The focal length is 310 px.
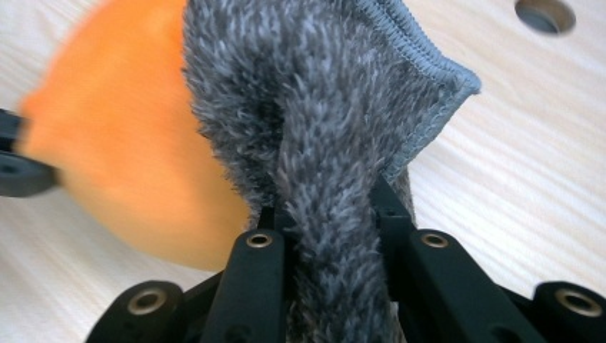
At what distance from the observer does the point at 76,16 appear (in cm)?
23.9

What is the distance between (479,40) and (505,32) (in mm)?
26

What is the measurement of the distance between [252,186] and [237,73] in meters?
0.032

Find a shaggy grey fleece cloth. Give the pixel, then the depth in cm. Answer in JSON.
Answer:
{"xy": [308, 129], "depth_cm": 7.4}

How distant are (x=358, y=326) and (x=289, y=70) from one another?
0.061 m

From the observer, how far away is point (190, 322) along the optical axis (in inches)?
2.46

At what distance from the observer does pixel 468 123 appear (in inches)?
8.50

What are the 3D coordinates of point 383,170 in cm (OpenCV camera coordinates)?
(2.7, 0.0, 10.4)

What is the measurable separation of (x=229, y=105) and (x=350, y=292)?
0.055m

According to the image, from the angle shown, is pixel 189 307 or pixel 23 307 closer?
pixel 189 307

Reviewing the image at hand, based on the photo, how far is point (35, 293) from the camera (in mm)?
164

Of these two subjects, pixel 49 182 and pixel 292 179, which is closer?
pixel 292 179

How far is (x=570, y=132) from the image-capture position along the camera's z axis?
217 mm

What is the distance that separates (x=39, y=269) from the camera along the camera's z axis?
168mm

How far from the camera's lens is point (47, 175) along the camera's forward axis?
10.4 cm

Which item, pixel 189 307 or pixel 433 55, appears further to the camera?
pixel 433 55

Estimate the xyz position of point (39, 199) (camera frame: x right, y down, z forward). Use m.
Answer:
(-0.156, 0.017, 0.183)

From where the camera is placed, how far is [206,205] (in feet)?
0.303
